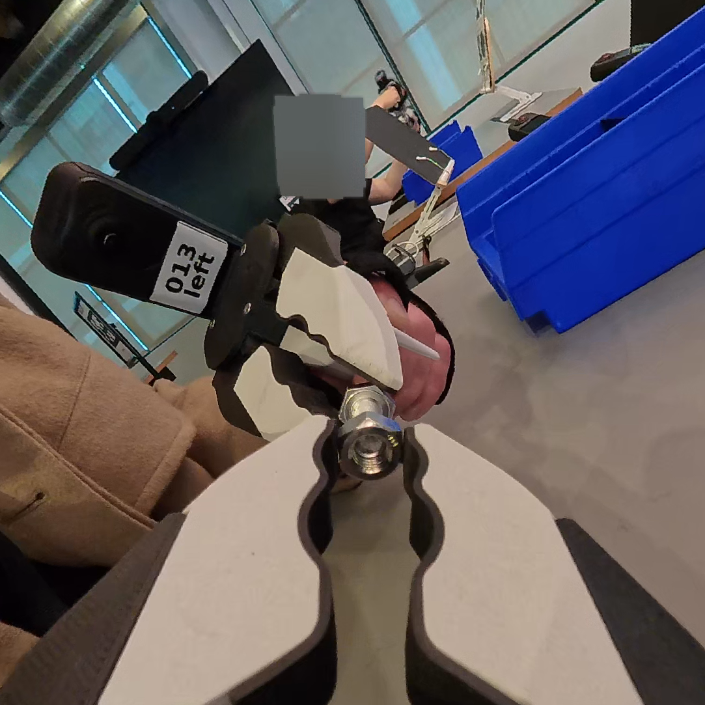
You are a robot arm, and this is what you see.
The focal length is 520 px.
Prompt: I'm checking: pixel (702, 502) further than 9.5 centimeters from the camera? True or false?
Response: true

